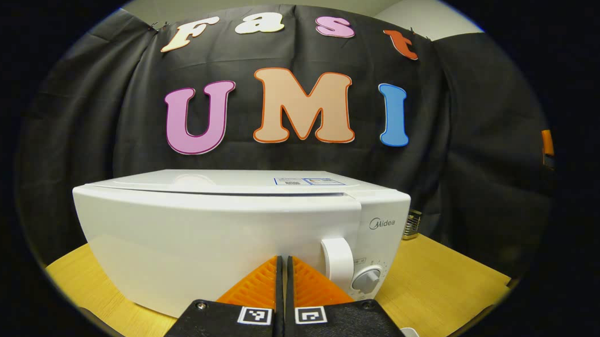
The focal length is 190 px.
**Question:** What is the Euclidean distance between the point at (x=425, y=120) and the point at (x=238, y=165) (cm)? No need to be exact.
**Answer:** 81cm

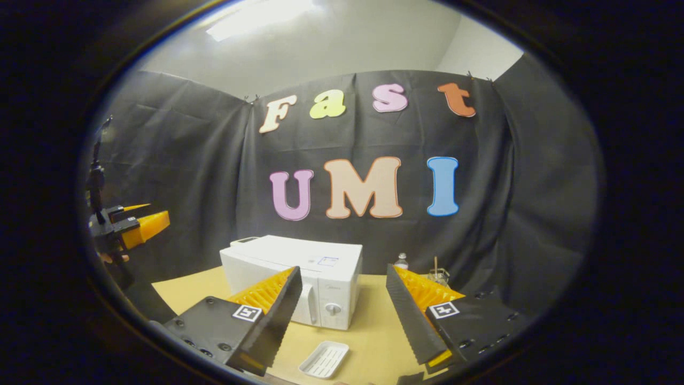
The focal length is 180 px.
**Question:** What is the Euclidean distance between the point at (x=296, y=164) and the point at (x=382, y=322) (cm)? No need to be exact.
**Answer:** 90cm

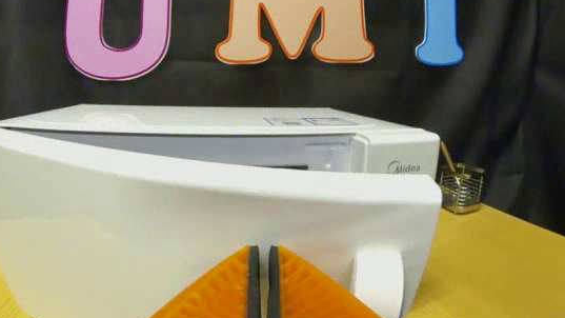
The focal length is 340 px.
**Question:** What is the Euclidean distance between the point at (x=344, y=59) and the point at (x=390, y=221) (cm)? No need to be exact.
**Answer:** 59cm

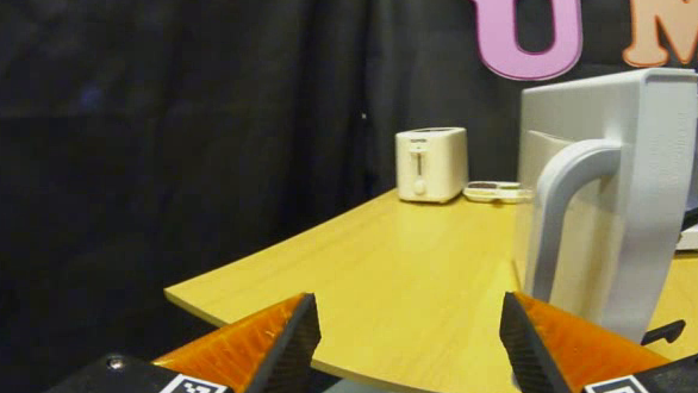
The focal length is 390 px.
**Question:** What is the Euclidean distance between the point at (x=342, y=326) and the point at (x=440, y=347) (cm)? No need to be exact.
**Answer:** 9cm

